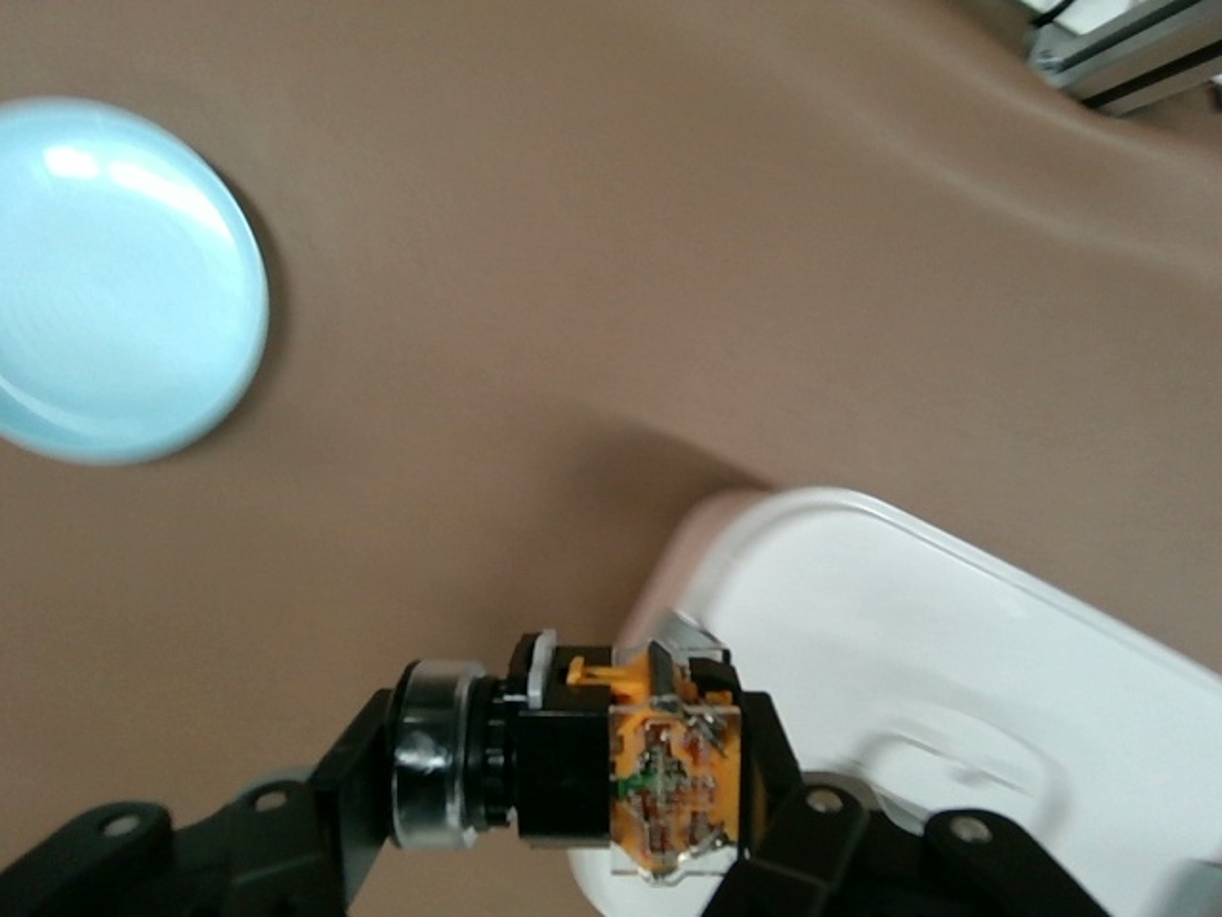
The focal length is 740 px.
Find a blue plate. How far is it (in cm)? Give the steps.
Location: (115, 276)
Endpoints: (135, 115), (135, 461)
Apparent size = 461 - 115 = 346 px
Physical size ~ 18.7 cm
Depth = focal length * physical size / apparent size = 740 * 18.7 / 346 = 40.0 cm
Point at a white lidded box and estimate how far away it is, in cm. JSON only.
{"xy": [953, 667], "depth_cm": 34.8}
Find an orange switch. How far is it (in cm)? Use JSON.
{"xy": [659, 774], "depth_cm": 12.6}
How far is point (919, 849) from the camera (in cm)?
10.7
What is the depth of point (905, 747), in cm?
35.0
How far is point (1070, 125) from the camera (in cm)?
46.7
